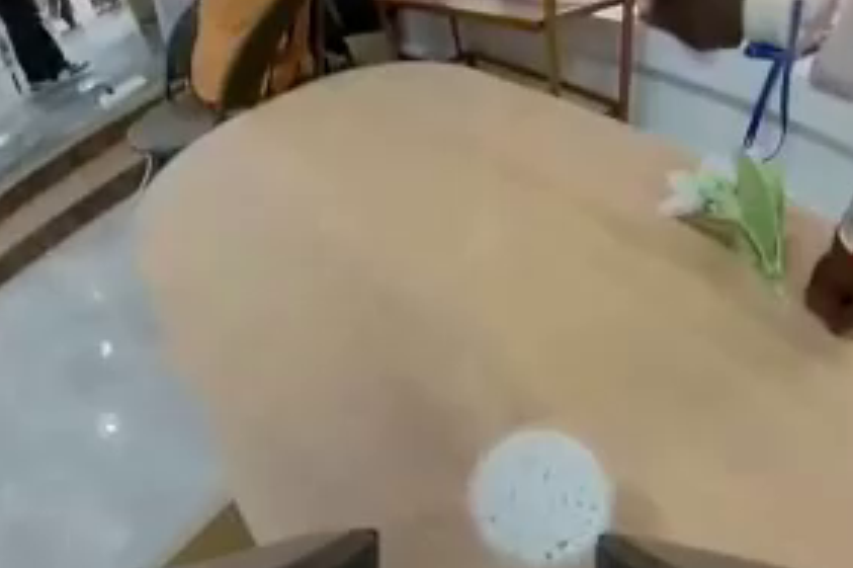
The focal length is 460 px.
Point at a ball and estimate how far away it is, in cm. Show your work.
Location: (544, 496)
Edge pixels: (510, 562), (572, 437)
Size in pixels = sqrt((572 - 510)^2 + (562 - 437)^2) = 140 px
Actual size: about 5.6 cm
Depth = focal length * actual size / size in pixels = 460 * 5.6 / 140 = 18.4 cm
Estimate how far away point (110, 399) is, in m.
0.86
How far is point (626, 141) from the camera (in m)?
0.46
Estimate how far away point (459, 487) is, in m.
0.25
